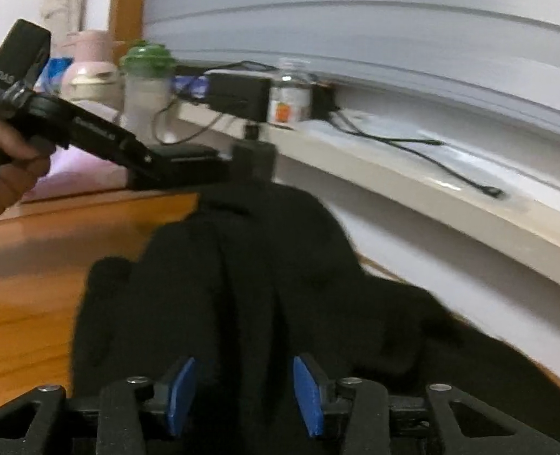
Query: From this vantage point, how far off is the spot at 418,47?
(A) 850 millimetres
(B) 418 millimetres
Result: B
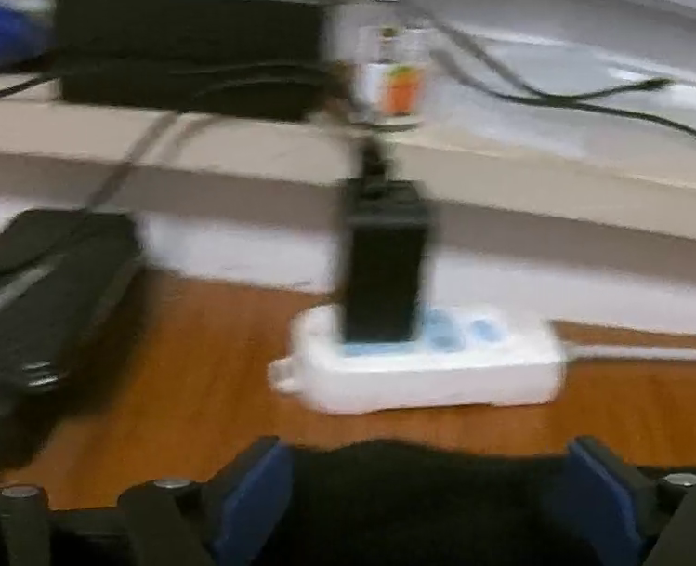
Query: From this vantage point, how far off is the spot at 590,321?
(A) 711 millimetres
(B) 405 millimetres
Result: B
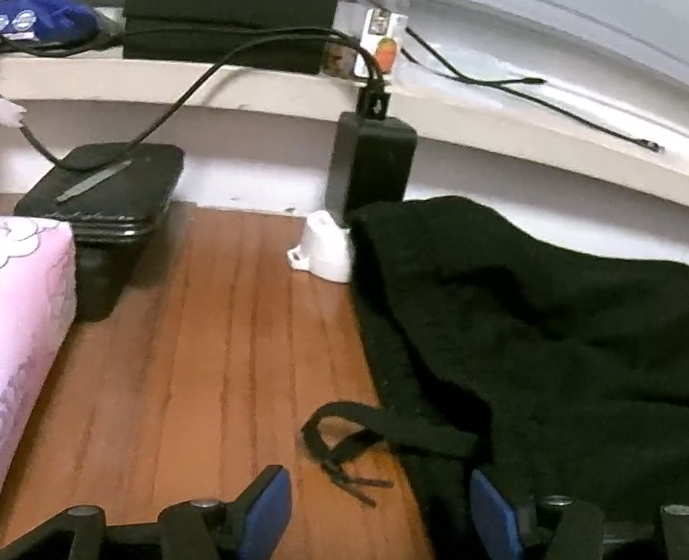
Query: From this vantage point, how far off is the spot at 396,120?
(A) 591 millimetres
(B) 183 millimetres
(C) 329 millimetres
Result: C
